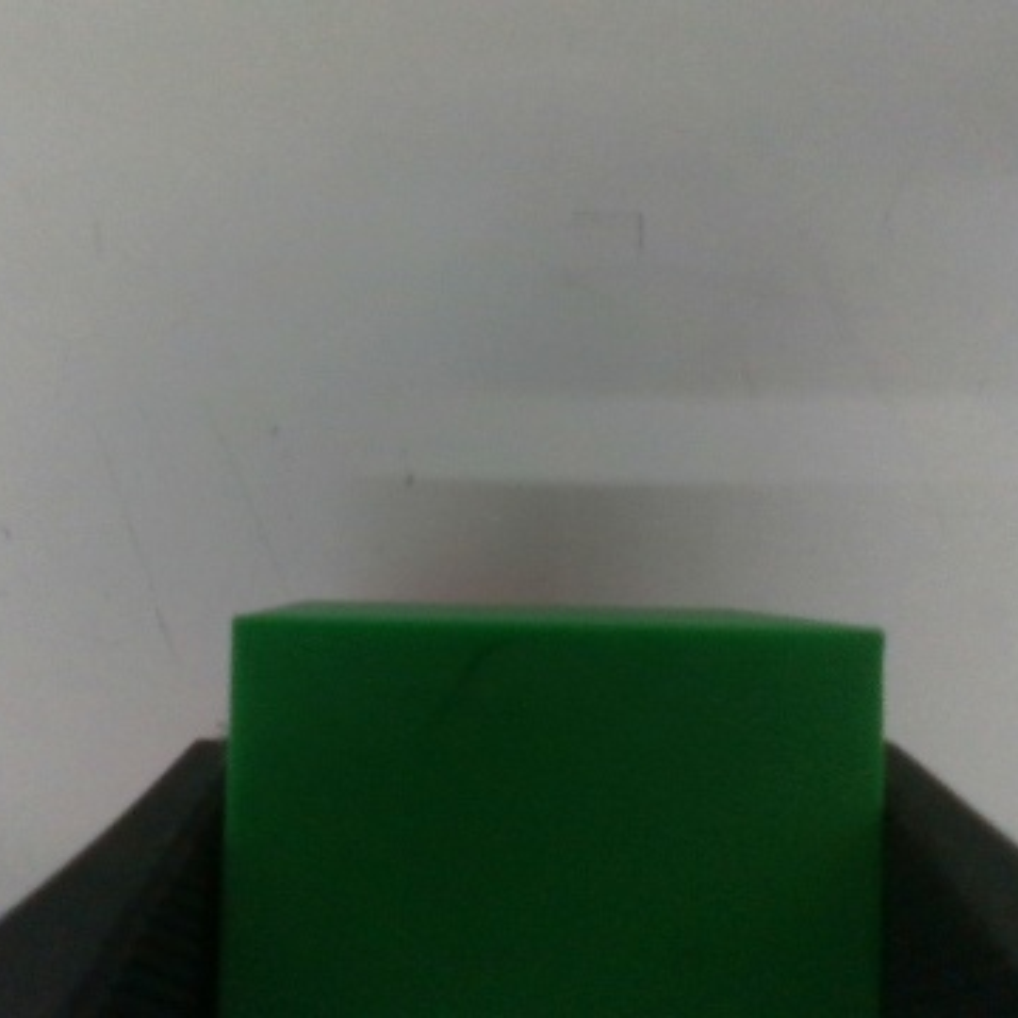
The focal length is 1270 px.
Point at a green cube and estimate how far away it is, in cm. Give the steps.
Location: (555, 793)
Opposite edges: (227, 811), (880, 811)
Apparent span = 880 - 227 = 653 px
Physical span ≈ 5.2 cm
Depth = focal length * physical span / apparent span = 1270 * 5.2 / 653 = 10.1 cm
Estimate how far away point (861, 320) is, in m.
0.256
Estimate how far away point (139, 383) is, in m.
0.258
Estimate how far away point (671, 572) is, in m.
0.250
